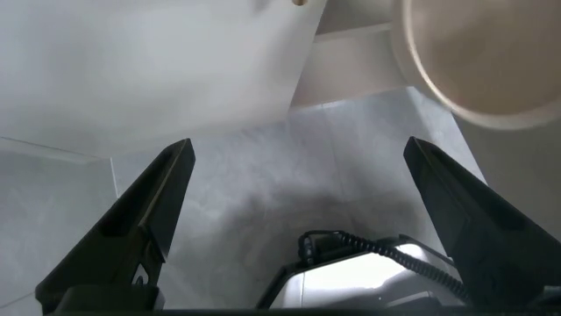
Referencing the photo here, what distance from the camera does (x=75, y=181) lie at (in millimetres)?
518

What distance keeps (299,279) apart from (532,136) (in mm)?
475

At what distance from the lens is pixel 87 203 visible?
544 millimetres

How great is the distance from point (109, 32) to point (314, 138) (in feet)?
1.855

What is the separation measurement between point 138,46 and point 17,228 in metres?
0.361

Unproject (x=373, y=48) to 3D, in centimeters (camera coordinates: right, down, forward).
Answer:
(21.1, -25.0, 62.1)

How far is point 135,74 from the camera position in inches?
10.13

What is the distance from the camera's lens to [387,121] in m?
0.741

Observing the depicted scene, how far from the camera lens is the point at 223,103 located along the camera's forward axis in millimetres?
400

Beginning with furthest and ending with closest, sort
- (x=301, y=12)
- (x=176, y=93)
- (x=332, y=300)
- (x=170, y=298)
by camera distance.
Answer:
(x=170, y=298)
(x=332, y=300)
(x=176, y=93)
(x=301, y=12)

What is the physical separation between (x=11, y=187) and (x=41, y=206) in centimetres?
5.6

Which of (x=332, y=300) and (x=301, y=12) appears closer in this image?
(x=301, y=12)

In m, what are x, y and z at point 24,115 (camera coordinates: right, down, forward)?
(-0.255, -0.047, 0.282)

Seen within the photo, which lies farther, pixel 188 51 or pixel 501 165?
pixel 501 165

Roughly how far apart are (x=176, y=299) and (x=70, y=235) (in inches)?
11.44

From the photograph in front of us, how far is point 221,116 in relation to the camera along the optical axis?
468 mm

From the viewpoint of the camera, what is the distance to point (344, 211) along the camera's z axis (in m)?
0.718

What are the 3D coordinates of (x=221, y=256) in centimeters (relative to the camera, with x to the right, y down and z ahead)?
(-13.7, 22.6, 68.1)

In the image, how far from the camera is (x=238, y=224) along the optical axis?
68.9 centimetres

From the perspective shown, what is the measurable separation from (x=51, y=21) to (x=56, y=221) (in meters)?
0.412

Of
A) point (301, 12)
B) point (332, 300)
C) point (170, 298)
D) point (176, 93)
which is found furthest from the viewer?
point (170, 298)

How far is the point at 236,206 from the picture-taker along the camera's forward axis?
69.0 centimetres

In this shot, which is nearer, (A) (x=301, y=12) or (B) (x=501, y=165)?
(A) (x=301, y=12)
